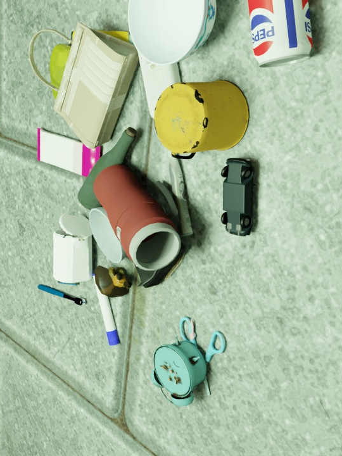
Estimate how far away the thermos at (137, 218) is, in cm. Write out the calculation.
Edge pixels: (110, 165), (163, 267)
True span across the line of sight ≈ 18.2 cm
Span in the image = √((163 − 110)² + (267 − 165)²) = 115 px
Focal length ≈ 580 px
Depth = focal length × true span / span in the image = 580 × 18.2 / 115 = 91.8 cm
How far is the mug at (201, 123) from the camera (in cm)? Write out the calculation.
Edge pixels: (153, 119), (249, 119)
True span across the line of sight ≈ 13.6 cm
Span in the image = 249 − 153 = 96 px
Depth = focal length × true span / span in the image = 580 × 13.6 / 96 = 82.2 cm
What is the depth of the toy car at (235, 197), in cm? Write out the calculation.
Edge pixels: (238, 158), (237, 235)
True span across the line of sight ≈ 11.0 cm
Span in the image = √((238 − 237)² + (235 − 158)²) = 77 px
Depth = focal length × true span / span in the image = 580 × 11.0 / 77 = 82.9 cm
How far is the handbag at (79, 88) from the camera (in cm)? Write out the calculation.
Edge pixels: (84, 25), (84, 145)
True span across the line of sight ≈ 20.5 cm
Span in the image = 145 − 25 = 120 px
Depth = focal length × true span / span in the image = 580 × 20.5 / 120 = 99.1 cm
